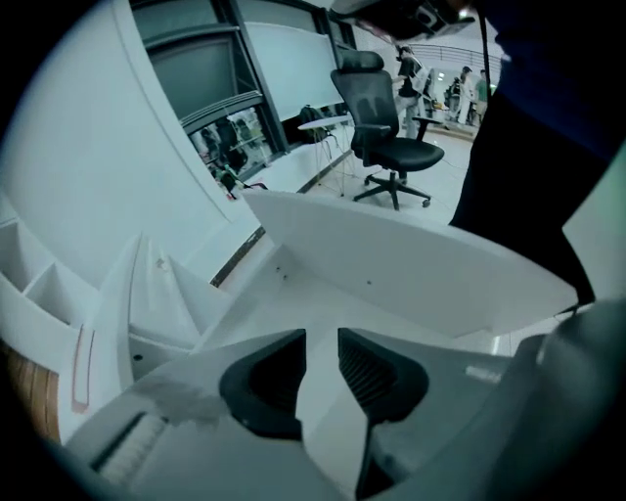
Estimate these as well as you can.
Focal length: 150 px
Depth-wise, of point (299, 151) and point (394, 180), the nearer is point (394, 180).
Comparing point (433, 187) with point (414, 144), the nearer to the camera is point (414, 144).
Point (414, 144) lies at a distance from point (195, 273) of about 1.896m.
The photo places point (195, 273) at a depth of 0.879m.
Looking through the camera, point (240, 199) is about 1.078m away.
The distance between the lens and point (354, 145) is 0.994m.
